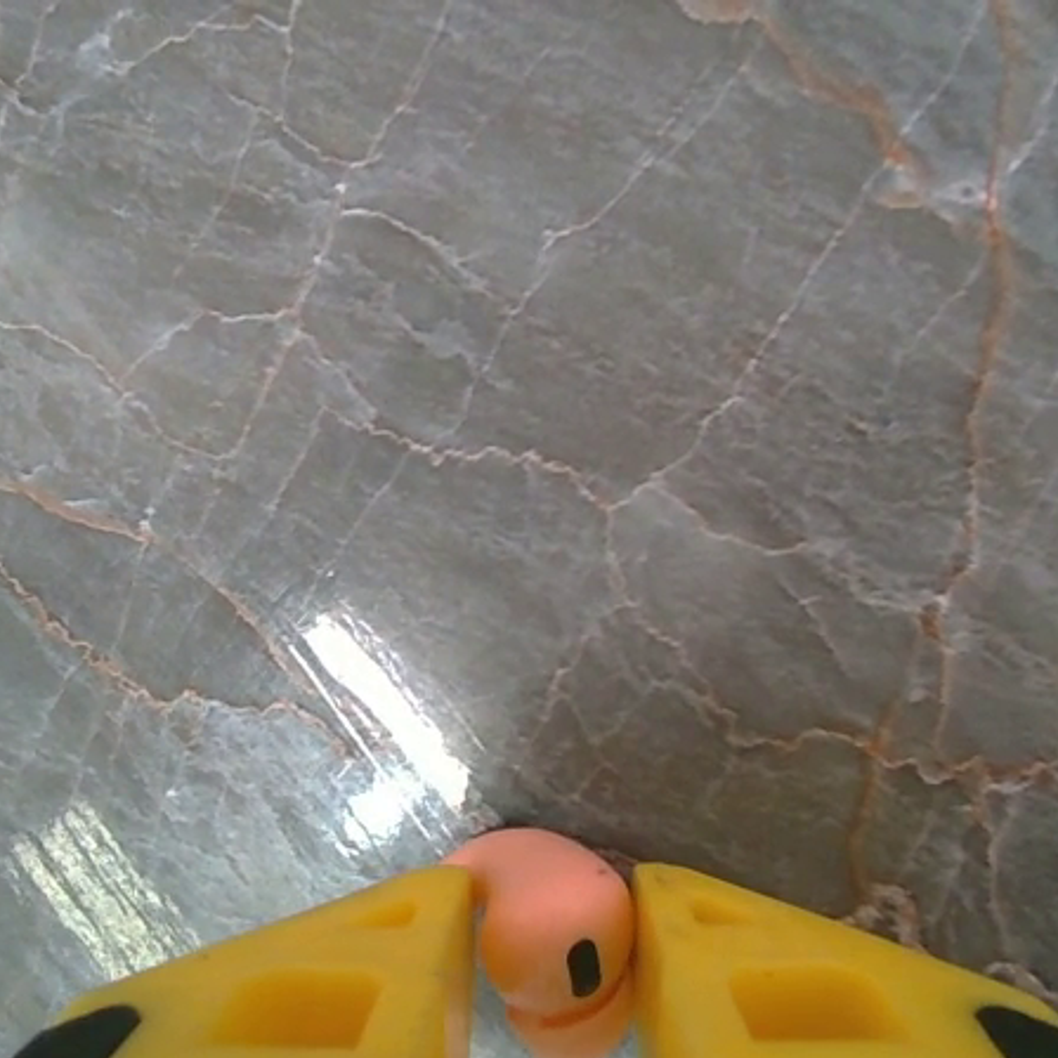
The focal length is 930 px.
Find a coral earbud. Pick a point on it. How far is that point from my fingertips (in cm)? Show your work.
Where the fingertips would meet: pixel (556, 906), depth ≈ 9.3 cm
Coral earbud: pixel (556, 922), depth ≈ 8.2 cm
Forward = object depth - fingertip depth = 8.2 - 9.3 = -1.1 cm
Right of the fingertips ≈ 0.0 cm
Down from the fingertips ≈ -0.3 cm
Distance = √(forward² + right² + down²) = √((-1.1)² + 0.0² + (-0.3)²) = 1.1 cm
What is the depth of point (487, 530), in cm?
9.5
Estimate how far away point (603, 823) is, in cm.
9.4
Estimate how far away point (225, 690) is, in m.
0.106
